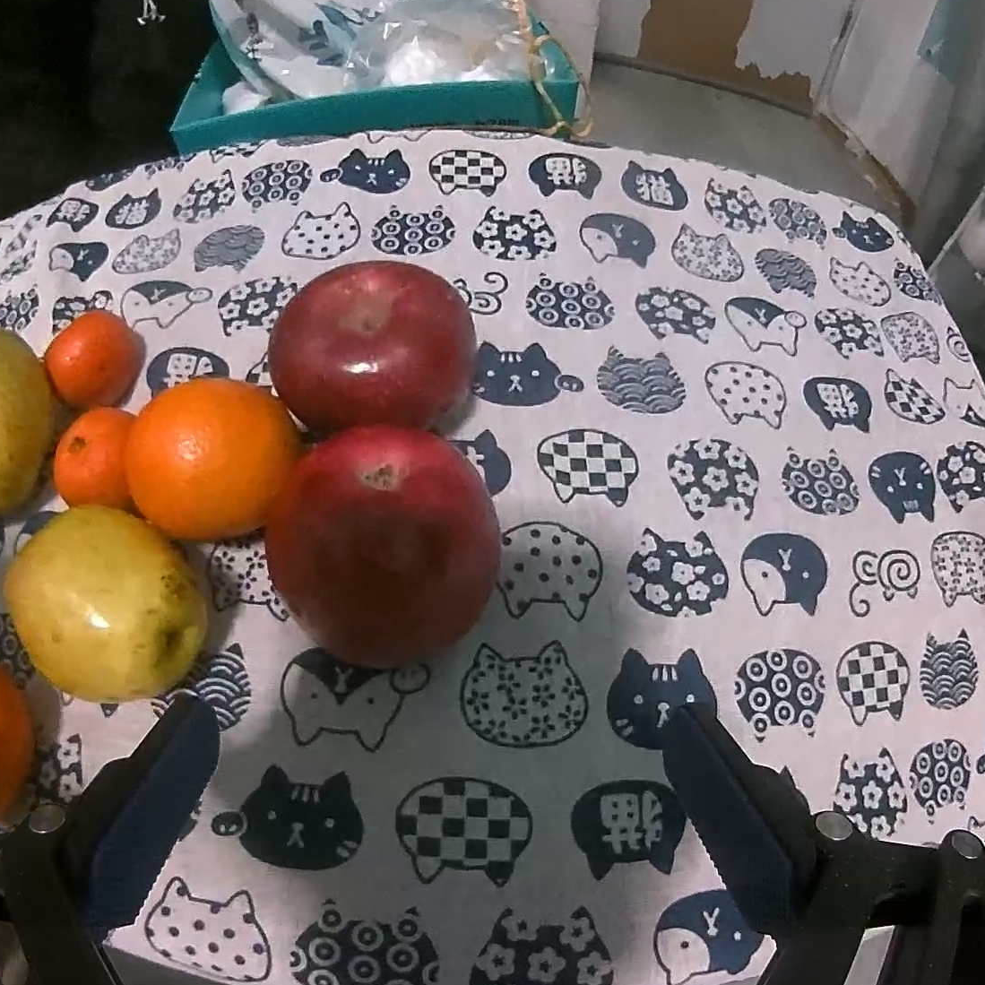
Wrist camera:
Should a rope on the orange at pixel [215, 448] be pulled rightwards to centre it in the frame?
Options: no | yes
yes
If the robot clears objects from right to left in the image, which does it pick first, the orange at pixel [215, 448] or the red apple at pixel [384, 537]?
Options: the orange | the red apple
the red apple
